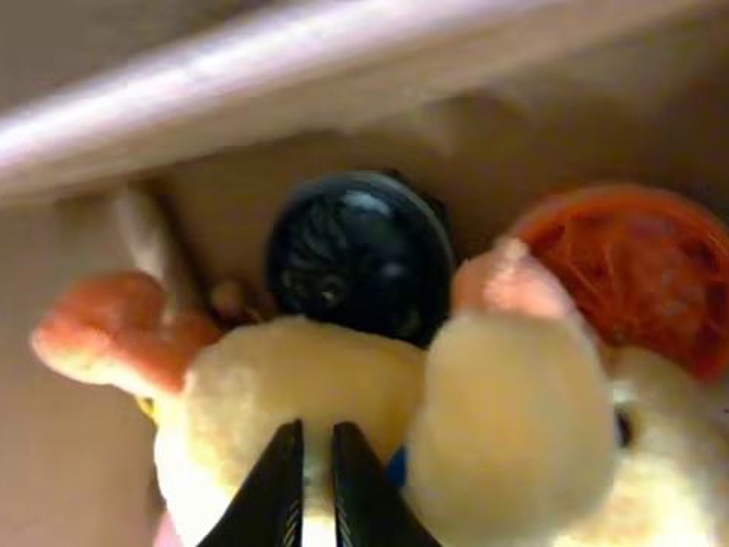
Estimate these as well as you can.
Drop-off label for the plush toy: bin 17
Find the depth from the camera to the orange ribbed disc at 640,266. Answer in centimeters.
About 11.1 cm.
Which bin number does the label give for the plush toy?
Bin 17
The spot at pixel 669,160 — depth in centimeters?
About 12.2 cm.
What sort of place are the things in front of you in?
They seem to be in a brownish container or compartment with a pale raised edge.
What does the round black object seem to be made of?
Shiny, hard plastic
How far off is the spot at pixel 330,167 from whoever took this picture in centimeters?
About 14.7 cm.
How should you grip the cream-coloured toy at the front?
Close the gripper gently around its soft body, since it will squash under light pressure.
